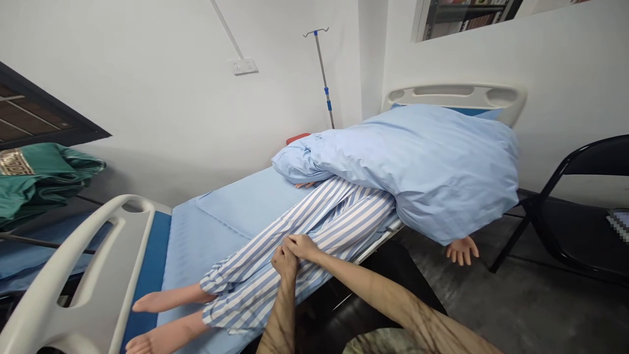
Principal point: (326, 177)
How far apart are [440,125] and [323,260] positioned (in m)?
0.66

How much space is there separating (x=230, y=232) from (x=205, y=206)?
12.90 inches

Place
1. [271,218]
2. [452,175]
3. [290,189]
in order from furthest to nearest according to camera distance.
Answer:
[290,189]
[271,218]
[452,175]

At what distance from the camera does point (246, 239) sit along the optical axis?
66.3cm

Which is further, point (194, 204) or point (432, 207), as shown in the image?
point (194, 204)

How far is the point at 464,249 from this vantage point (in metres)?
0.63

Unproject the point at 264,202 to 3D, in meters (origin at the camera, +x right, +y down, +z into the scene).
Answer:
(-0.329, 0.176, 0.815)

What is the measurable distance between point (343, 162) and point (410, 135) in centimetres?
25.1

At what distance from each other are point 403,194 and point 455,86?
1144 mm

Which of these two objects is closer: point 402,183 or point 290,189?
point 402,183

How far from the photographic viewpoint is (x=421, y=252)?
1029 millimetres

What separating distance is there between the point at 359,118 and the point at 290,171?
3.678ft

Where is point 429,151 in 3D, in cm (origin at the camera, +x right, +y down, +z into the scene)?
(30.0, -10.2, 44.5)

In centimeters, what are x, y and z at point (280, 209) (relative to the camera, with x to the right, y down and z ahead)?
(-23.1, 20.7, 76.5)

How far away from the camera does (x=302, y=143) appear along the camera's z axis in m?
0.79

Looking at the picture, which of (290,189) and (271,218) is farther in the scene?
(290,189)

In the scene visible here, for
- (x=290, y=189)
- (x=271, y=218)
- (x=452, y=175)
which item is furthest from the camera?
(x=290, y=189)

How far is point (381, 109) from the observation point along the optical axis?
1573mm

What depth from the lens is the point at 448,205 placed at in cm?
42.5

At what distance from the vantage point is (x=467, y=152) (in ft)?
1.45

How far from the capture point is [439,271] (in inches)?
37.63

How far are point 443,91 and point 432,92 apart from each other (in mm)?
75

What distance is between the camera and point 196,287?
0.46 metres
